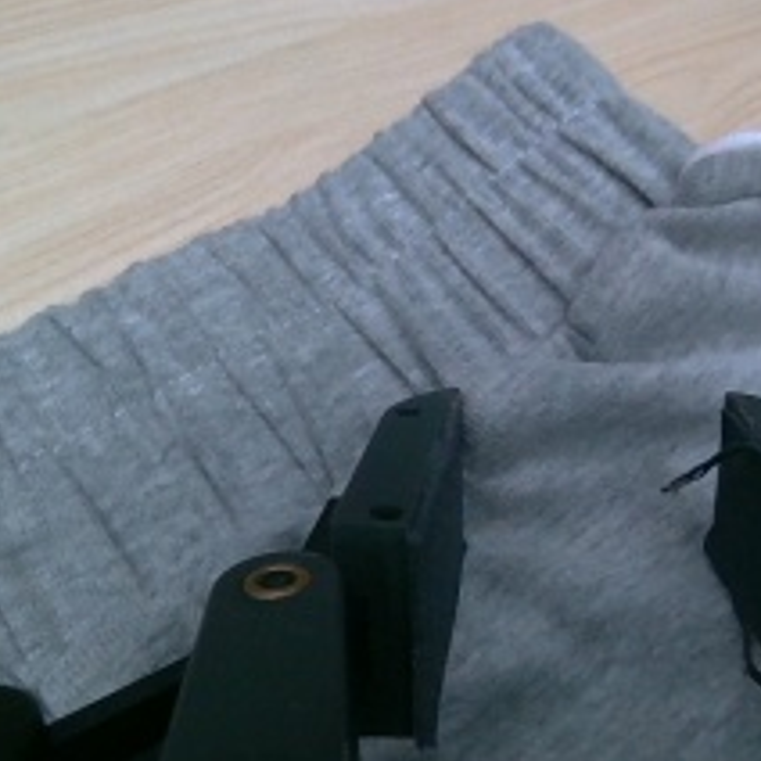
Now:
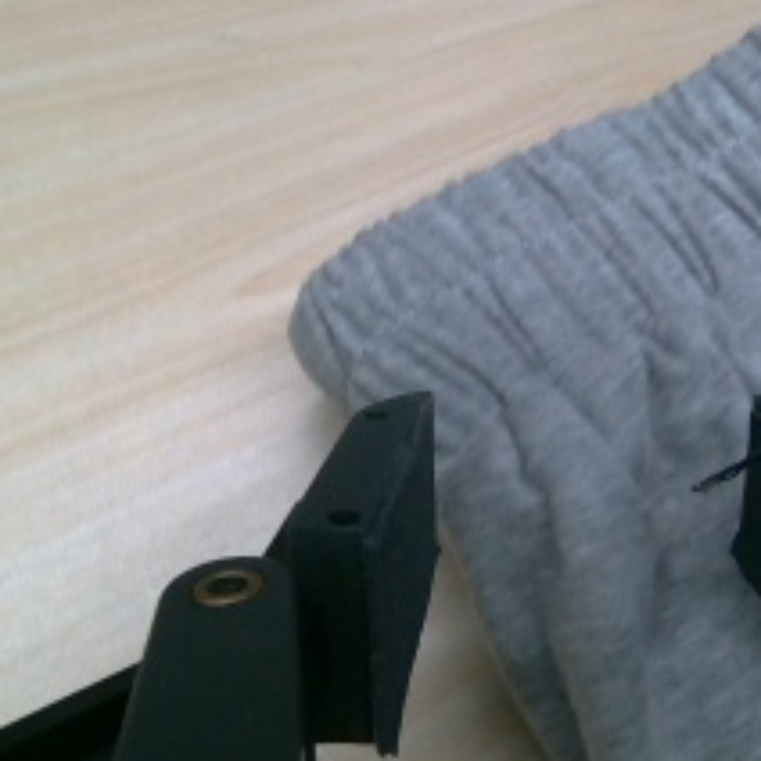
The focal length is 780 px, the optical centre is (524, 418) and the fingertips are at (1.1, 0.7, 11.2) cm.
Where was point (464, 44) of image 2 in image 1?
[133, 104]
